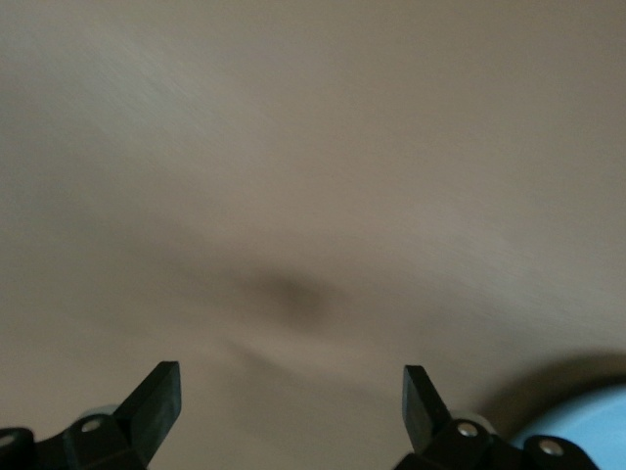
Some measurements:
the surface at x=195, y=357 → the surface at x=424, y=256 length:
0.131 metres
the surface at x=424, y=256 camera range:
0.199 metres
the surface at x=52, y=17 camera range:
0.176 metres
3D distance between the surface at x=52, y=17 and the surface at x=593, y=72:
0.266 metres
